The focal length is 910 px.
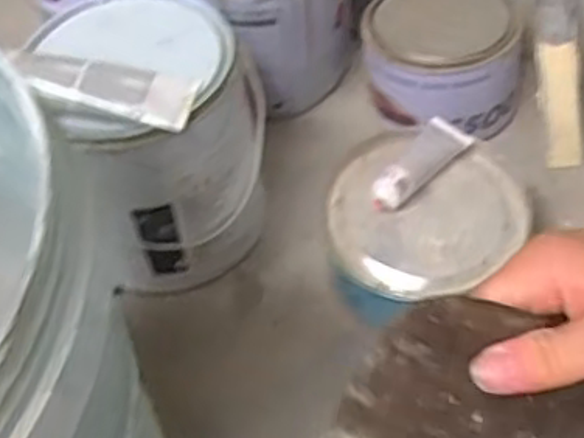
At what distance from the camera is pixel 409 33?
2.455 ft

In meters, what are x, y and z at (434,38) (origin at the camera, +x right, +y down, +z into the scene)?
(0.118, -0.151, 0.749)

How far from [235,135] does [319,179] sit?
0.140 metres

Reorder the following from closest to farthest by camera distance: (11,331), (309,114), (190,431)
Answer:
(11,331) < (190,431) < (309,114)

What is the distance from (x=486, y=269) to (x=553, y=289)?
27.4 centimetres

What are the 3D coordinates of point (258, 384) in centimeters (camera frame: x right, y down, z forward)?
(-2.4, 12.0, 66.2)

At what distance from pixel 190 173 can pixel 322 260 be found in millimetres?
141

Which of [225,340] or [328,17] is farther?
[328,17]

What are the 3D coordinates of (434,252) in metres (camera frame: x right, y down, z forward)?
(0.102, 0.024, 0.646)

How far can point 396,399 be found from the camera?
0.375 metres

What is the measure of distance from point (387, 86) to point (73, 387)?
494 millimetres

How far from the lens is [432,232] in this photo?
0.656 m

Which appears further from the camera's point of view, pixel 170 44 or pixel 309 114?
pixel 309 114

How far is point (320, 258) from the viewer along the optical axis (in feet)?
2.368

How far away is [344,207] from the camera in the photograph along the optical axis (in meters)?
0.677

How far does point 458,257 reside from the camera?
64.4 cm

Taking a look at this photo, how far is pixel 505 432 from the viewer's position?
39.4cm

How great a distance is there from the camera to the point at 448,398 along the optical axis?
381 millimetres

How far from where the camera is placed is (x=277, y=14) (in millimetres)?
730

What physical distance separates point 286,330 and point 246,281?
0.189 ft

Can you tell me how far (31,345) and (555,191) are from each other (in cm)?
53.7

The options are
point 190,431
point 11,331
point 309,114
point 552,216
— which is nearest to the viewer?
point 11,331
